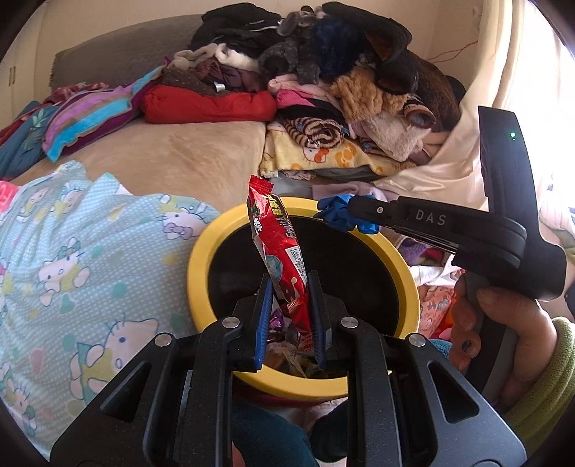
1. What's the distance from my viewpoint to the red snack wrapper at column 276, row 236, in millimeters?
approximately 122 millimeters
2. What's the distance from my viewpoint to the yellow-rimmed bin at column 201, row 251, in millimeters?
approximately 222 millimeters
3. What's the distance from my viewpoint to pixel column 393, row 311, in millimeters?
approximately 237 millimeters
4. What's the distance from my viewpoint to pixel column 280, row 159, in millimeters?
approximately 783 millimeters
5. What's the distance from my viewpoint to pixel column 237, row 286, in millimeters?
approximately 243 millimeters
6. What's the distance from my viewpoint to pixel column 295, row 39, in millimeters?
approximately 663 millimeters
